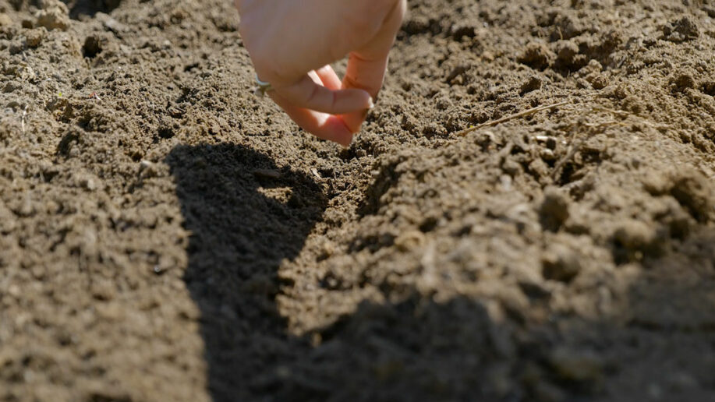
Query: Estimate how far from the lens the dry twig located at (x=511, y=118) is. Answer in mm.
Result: 441
